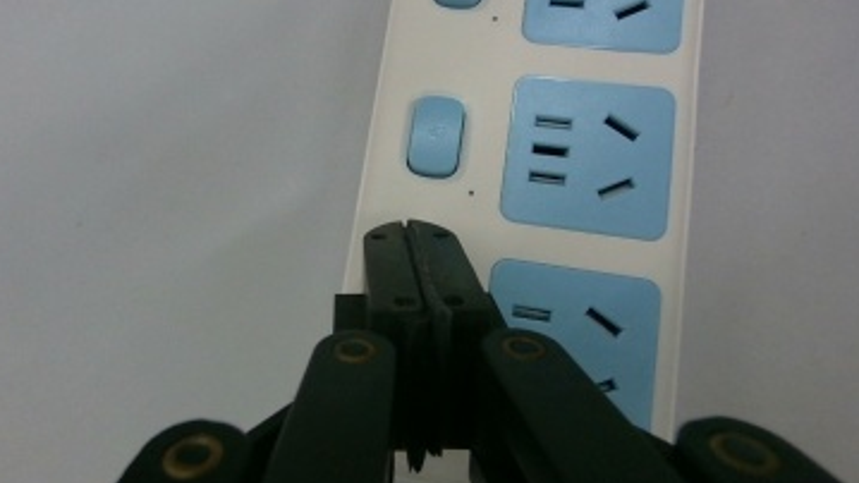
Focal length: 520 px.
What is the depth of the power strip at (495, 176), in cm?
11.1
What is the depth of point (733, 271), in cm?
13.3
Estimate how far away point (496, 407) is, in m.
0.067
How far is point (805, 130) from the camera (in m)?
0.137
